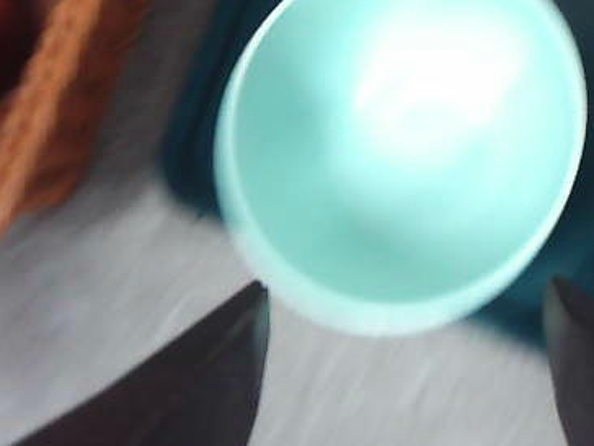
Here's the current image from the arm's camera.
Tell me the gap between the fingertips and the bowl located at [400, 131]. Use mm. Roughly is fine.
165 mm
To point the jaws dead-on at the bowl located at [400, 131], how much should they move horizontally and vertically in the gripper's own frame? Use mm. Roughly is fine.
2 mm to the left, 33 mm down
